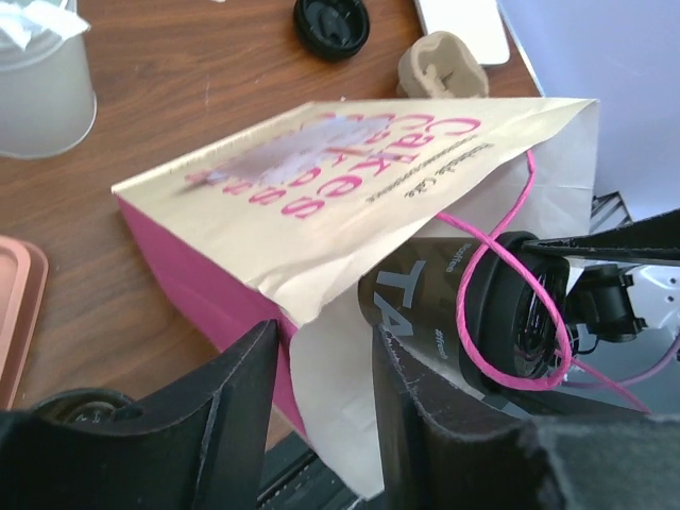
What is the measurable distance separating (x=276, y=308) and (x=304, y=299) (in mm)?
11

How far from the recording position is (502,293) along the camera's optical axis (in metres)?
0.185

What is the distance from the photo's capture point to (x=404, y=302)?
22.9 centimetres

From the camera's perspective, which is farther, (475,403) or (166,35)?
(166,35)

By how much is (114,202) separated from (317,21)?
30.3 cm

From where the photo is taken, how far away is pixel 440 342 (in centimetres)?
20.7

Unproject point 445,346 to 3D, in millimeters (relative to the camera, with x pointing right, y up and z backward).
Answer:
(49, -44, -205)

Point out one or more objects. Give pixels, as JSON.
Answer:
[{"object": "cream paper bag", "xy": [319, 202]}]

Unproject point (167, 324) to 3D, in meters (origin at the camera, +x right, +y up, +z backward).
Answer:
(-0.162, -0.060, -0.372)

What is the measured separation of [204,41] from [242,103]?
7.4 centimetres

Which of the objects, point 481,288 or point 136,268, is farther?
point 136,268

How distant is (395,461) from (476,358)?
118 mm

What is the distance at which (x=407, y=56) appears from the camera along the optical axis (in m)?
0.479

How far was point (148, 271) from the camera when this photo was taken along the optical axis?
0.371 meters

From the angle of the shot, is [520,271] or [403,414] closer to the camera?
[403,414]

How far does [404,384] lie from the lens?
88 mm

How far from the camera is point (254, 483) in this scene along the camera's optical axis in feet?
0.345

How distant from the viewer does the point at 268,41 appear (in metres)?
0.465
